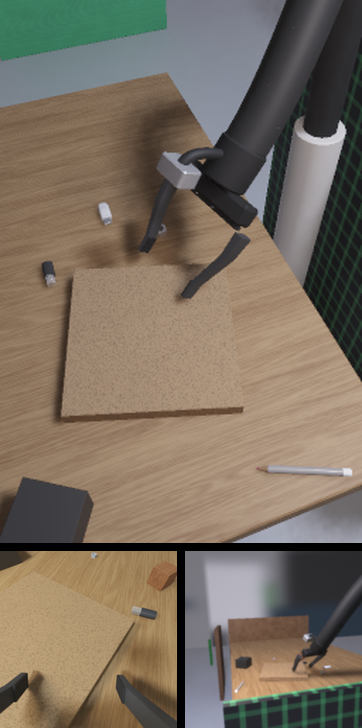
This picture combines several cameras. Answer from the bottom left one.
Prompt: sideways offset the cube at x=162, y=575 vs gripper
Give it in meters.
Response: Right: 0.160 meters

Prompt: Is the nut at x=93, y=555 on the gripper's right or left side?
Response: Right

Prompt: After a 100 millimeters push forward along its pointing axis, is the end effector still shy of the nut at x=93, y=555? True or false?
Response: True

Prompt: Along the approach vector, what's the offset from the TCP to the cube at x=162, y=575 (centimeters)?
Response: 12.6 centimeters

